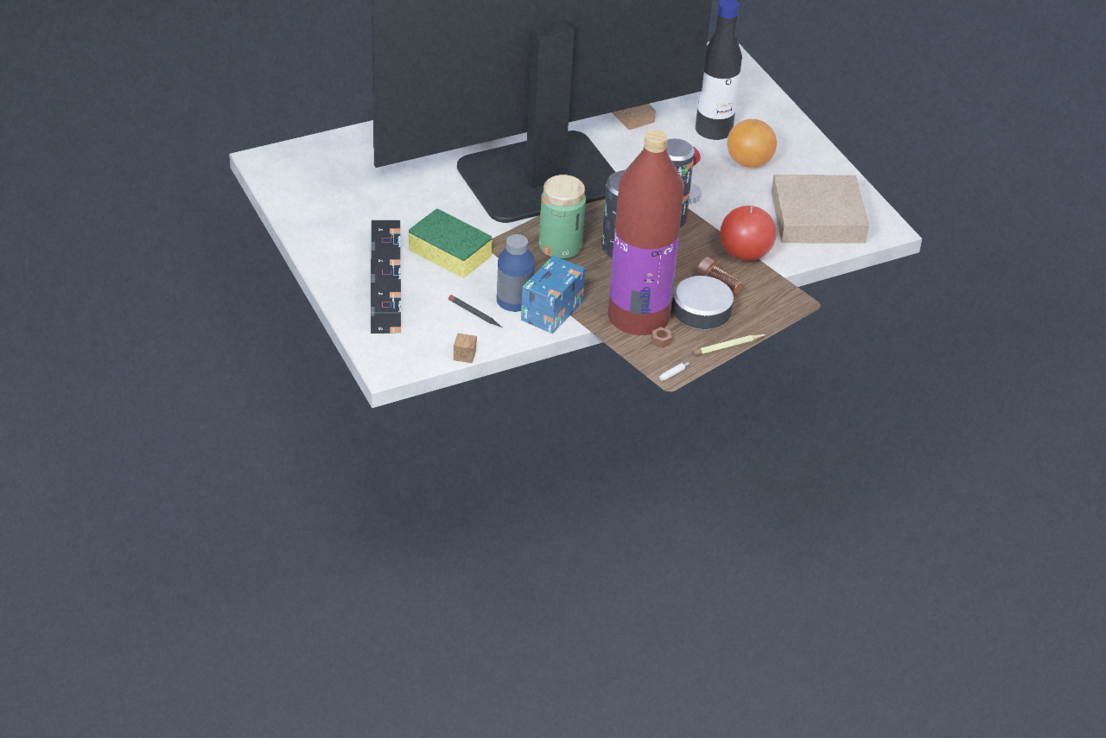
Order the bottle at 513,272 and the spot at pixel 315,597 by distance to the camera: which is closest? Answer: The bottle at 513,272
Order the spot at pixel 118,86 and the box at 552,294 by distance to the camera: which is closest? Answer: The box at 552,294
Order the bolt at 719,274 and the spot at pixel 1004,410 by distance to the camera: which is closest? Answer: The bolt at 719,274
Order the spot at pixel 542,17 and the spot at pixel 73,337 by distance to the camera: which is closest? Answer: The spot at pixel 542,17
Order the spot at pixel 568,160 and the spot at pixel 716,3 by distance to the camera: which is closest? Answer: The spot at pixel 568,160
